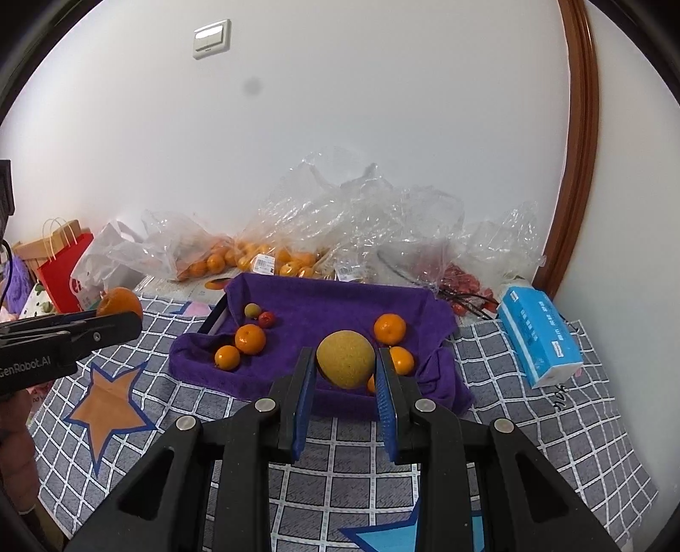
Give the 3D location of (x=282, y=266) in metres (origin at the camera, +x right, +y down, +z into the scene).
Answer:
(-0.103, -0.017, 0.465)

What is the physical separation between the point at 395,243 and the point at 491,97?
0.366 metres

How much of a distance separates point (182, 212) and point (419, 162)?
54.4cm

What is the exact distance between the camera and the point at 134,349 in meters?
0.316

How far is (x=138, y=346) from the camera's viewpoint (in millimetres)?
323

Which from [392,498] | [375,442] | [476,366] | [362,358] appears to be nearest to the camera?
[362,358]

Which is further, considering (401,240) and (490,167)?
(490,167)

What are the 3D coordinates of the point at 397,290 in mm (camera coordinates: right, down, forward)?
(89, 22, 403)

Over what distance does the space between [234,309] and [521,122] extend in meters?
0.643

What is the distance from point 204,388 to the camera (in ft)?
0.904

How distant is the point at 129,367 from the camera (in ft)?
0.925

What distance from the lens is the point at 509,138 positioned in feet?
1.292

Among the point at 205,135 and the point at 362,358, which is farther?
the point at 205,135

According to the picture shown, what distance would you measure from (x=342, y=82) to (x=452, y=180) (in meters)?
0.283

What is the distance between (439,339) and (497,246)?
0.245 m

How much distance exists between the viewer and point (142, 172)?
1.614ft

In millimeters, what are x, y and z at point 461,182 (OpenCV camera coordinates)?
(239, -188, 459)

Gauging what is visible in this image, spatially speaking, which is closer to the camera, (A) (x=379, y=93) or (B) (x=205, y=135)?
(A) (x=379, y=93)

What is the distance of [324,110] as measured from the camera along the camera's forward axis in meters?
0.418

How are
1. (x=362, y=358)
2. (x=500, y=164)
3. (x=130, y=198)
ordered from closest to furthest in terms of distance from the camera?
(x=362, y=358), (x=500, y=164), (x=130, y=198)

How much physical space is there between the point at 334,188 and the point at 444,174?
218mm

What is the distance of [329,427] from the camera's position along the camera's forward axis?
0.246 metres

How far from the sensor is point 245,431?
0.201ft
